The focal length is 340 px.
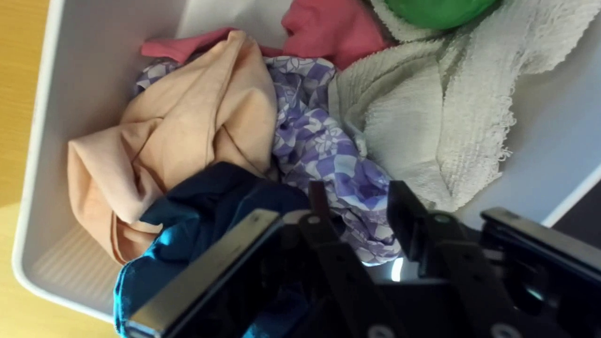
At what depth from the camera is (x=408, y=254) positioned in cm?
14.1

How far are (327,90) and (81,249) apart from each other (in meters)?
0.23

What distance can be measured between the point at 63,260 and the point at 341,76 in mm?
261

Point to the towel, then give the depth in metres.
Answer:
(412, 131), 0.256 metres

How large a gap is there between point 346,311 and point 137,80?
0.904 ft

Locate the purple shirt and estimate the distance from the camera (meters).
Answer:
[323,141], 0.238 meters

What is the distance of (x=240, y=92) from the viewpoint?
248 mm

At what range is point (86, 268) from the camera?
0.27 m

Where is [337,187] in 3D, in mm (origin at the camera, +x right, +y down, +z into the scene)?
(23, 11, 221)

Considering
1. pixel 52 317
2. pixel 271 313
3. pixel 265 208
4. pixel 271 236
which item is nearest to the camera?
pixel 271 236

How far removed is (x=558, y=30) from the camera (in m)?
0.21

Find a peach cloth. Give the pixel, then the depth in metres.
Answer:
(202,112), 0.245 metres

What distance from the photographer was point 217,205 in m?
0.24

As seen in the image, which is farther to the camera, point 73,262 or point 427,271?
point 73,262

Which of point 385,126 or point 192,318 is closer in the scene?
point 192,318

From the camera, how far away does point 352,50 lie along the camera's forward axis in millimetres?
285

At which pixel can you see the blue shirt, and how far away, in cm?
[215,202], 24.4 cm

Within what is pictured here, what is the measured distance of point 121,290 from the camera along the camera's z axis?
8.67 inches

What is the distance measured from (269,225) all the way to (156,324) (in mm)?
49

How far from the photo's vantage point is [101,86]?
0.24 meters

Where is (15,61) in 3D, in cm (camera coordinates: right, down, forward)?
(-28.2, -10.7, 34.0)

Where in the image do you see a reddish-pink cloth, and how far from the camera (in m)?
(333, 31), 0.274 m
